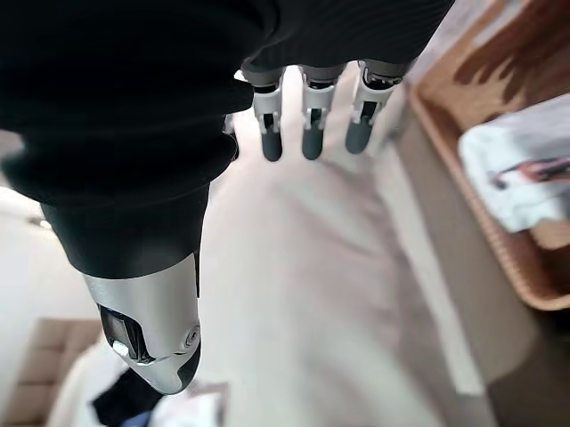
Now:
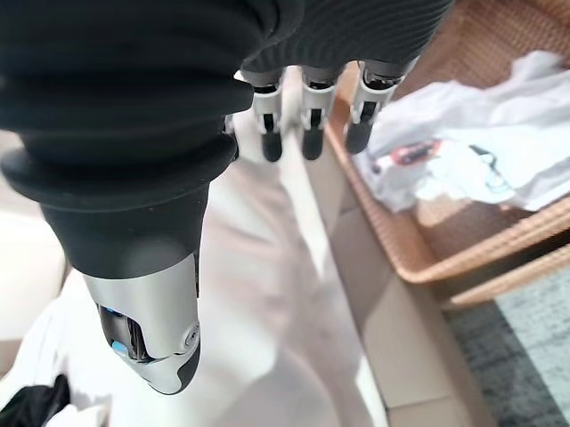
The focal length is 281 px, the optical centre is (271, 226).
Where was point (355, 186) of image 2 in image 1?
[472, 202]
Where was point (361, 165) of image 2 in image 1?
[477, 180]
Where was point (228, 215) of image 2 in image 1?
[331, 222]
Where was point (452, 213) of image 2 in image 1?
out of view
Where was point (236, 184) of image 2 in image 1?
[338, 192]
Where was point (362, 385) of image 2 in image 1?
[479, 416]
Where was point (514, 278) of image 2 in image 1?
out of view
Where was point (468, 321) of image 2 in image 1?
out of view
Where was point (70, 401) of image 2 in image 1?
hidden
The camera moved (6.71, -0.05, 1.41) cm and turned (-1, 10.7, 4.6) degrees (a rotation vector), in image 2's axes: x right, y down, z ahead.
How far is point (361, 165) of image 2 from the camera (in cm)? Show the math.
Match in image 1: (477, 180)
Lens distortion: small
Corrected for the turn = (477, 180) rotated by (1, -10.7, -4.6) degrees = (402, 167)
Shift in x = 402 - 361 = 41 px
Pixels from centre = 402 - 271 = 131 px
Depth = (focal length * move right - pixels from centre * move ahead) / shift = (281 * 6.71 - 131 * 1.41) / 41 = (1885.51 - 184.71) / 41 = 1700.8 / 41 = 41.5 cm
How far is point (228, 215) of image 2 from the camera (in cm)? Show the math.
Match in image 1: (331, 222)
Lens distortion: small
Corrected for the turn = (331, 222) rotated by (1, -10.7, -4.6) degrees = (277, 215)
Shift in x = 277 - 228 = 49 px
Pixels from centre = 277 - 271 = 6 px
Depth = (focal length * move right - pixels from centre * move ahead) / shift = (281 * 6.71 - 6 * 1.41) / 49 = (1885.51 - 8.46) / 49 = 1877.05 / 49 = 38.3 cm
